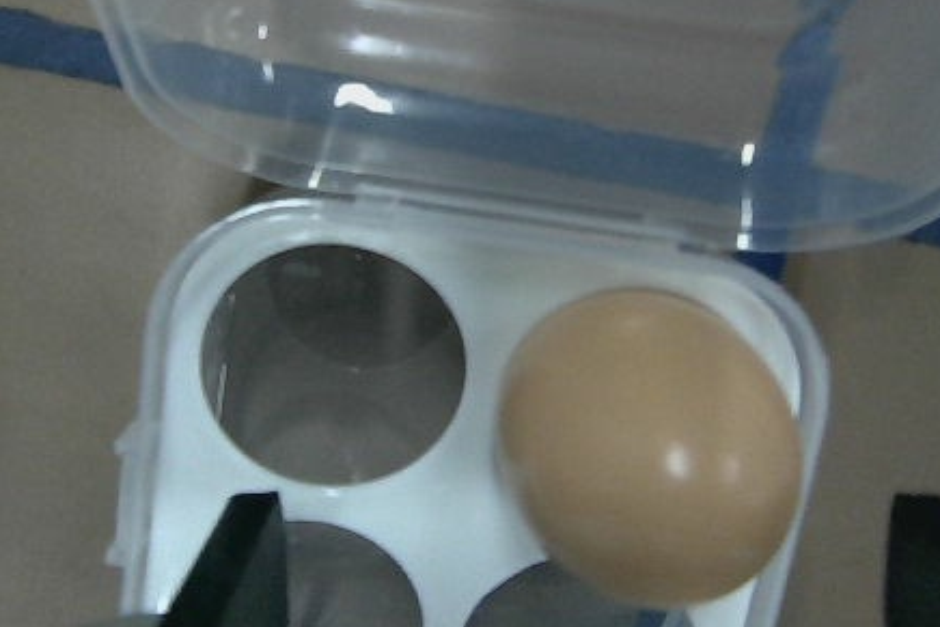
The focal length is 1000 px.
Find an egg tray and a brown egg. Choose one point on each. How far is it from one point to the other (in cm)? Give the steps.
Egg tray: pixel (440, 520), depth ≈ 16.3 cm
Brown egg: pixel (652, 449), depth ≈ 13.0 cm
Offset in the image plane ≈ 3.5 cm
Depth offset = 16.3 - 13.0 = 3.3 cm
Straight-line distance = √(offset in the image plane² + depth offset²) = √(3.5² + 3.3²) = 4.8 cm
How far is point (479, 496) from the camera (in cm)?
16.2
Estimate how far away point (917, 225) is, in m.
0.187
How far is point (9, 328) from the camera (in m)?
0.182
